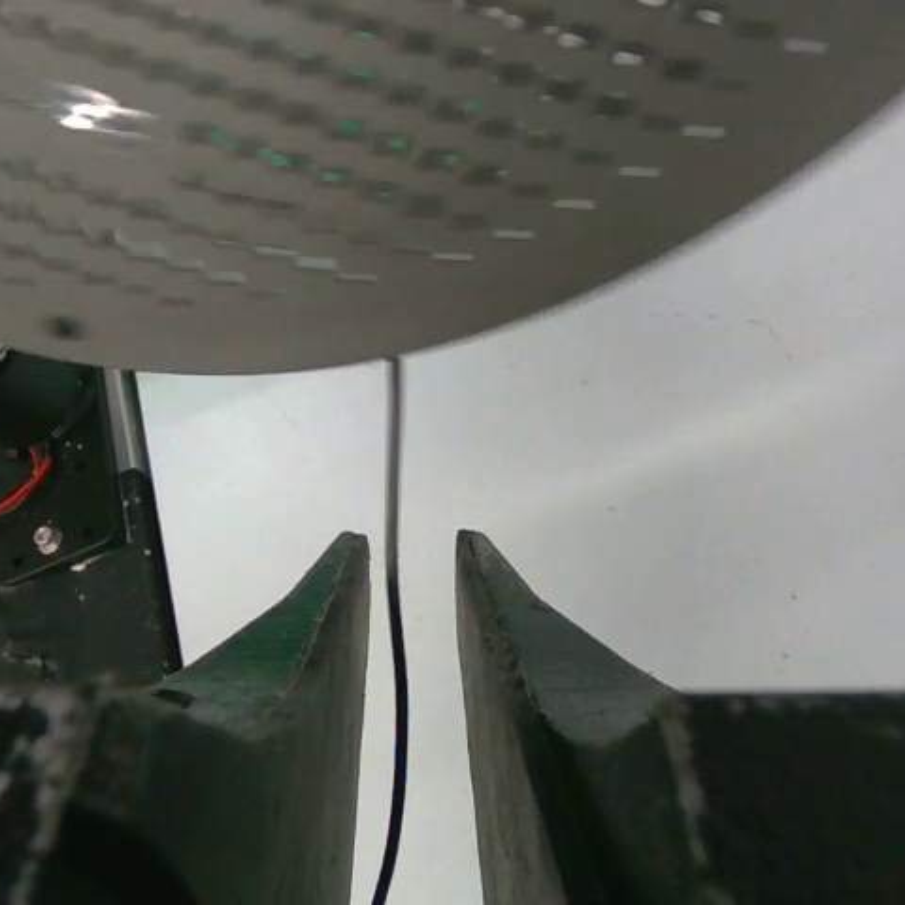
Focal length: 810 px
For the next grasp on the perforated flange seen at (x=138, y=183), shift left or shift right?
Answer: Left.
